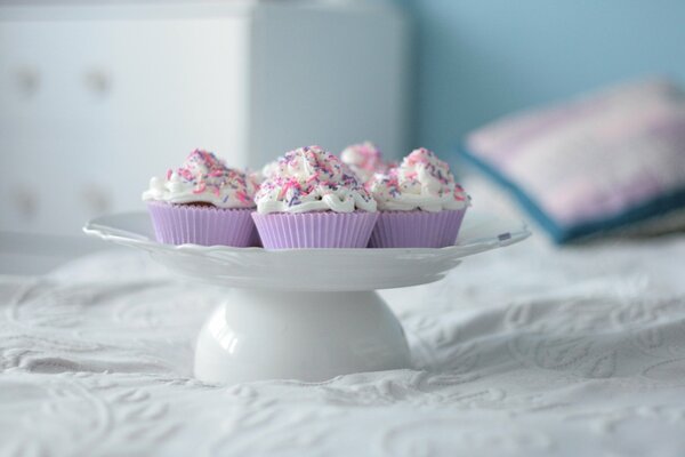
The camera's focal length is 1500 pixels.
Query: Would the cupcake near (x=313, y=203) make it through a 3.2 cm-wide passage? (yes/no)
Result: No.
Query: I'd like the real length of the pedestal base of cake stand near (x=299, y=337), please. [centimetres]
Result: It's 12.1 cm long.
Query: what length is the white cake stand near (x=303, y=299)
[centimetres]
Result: About 25.8 cm.
